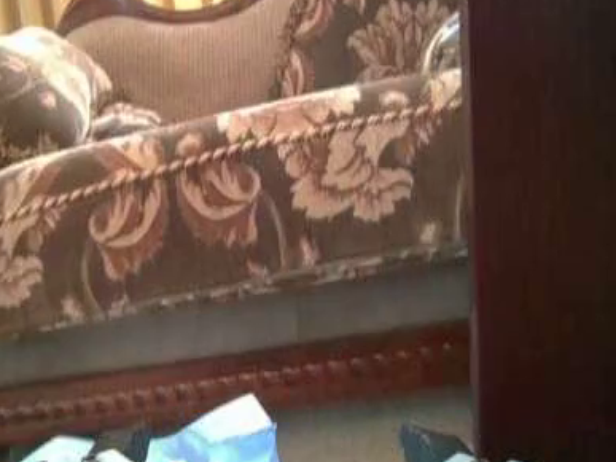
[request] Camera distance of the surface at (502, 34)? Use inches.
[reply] About 19.6 in from the camera.
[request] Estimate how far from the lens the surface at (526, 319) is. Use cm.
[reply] Roughly 54.1 cm.
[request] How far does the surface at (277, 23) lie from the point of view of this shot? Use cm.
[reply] Roughly 166.6 cm.
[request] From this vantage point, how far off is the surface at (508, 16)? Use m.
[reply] Approximately 0.495 m.
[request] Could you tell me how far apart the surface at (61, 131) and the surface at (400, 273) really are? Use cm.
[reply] Just about 71.3 cm.
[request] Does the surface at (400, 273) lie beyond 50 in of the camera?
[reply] no
